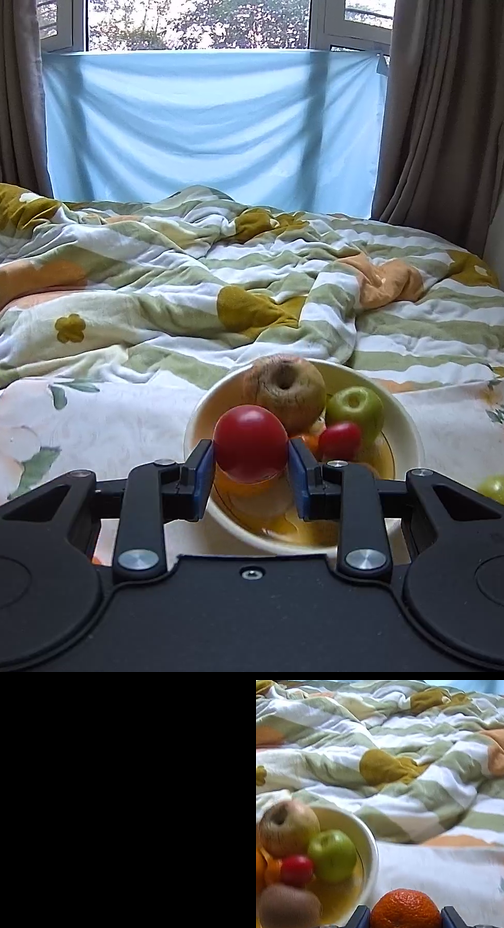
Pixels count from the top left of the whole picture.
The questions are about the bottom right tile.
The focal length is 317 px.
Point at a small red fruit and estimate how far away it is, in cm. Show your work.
Position in the image: (296, 871)
Endpoints: (295, 887), (299, 854)
Size in pixels = sqrt((299 - 295)**2 + (887 - 854)**2) = 33 px
Actual size ~ 3.2 cm
Depth = focal length * actual size / size in pixels = 317 * 3.2 / 33 = 30.7 cm
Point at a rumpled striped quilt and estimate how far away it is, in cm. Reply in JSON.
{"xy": [420, 748], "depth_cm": 86.2}
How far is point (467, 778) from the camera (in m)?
0.709
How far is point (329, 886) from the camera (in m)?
0.329
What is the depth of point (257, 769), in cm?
78.9
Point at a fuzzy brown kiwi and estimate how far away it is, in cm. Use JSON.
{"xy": [290, 907], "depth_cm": 27.2}
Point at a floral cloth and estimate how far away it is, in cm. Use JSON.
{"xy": [484, 883], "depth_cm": 33.0}
